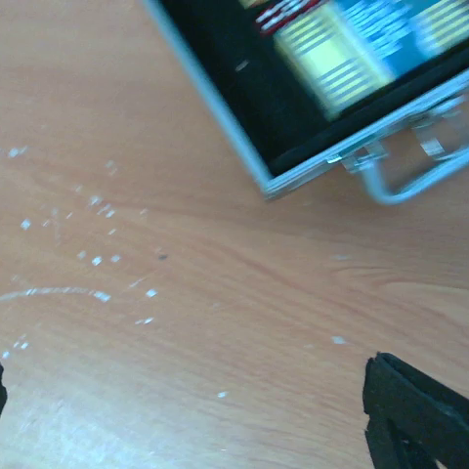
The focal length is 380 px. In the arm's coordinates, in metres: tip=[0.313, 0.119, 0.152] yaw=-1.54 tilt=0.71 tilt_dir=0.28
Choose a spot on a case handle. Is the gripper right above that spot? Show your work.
Case handle: at (423, 179)
Going straight down, the gripper lands at: (240, 332)
Gap right in the image: about 0.110 m
Gap up in the image: about 0.086 m
Image right, in the arm's axes = (cos(yaw), sin(yaw)) = (cos(-1.54), sin(-1.54)) = (0.031, -1.000)
Image up, in the arm's axes = (-sin(yaw), cos(yaw)) = (1.000, 0.031)
Move = gap right * image right + gap up * image up = 0.110 * (0.031, -1.000) + 0.086 * (1.000, 0.031) = (0.089, -0.107) m
Goal = tip + move = (0.313, 0.119) + (0.089, -0.107) = (0.402, 0.012) m
Length of the move = sqrt(0.089^2 + (-0.107)^2) = 0.139 m
Lined up (within 0.02 m)? 0.139 >= 0.02, so no
